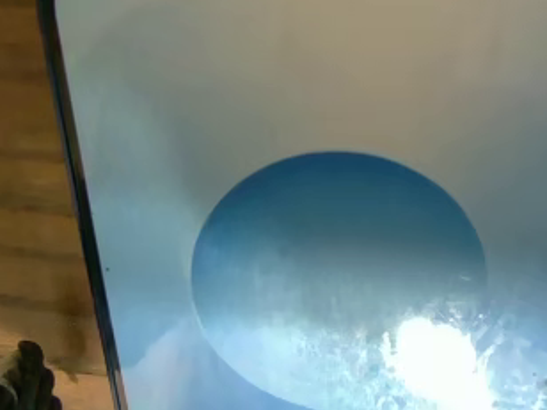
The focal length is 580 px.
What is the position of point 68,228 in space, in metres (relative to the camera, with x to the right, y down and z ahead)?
(-0.033, 0.004, 0.096)

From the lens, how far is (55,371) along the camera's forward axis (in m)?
0.109

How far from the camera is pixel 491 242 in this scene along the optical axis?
0.084 meters

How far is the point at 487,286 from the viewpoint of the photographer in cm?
8.7

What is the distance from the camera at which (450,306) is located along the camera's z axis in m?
0.089

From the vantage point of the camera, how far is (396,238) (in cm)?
8.5

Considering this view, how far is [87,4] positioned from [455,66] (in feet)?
0.161

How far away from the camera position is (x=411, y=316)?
91 millimetres

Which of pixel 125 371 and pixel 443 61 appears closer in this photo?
pixel 443 61

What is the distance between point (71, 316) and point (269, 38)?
0.197 feet

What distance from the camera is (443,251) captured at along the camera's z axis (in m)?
0.085

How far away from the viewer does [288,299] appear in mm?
92

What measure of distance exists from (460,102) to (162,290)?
5.4 centimetres

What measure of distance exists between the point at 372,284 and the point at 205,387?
0.116 feet

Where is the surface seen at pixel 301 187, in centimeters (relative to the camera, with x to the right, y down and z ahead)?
(0.4, -0.3, 8.4)

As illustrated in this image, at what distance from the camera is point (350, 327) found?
9.2 cm

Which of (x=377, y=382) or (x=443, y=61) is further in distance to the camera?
(x=377, y=382)

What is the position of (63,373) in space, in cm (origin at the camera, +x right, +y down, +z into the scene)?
(-3.8, 3.1, 10.9)

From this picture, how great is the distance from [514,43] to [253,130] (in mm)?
37
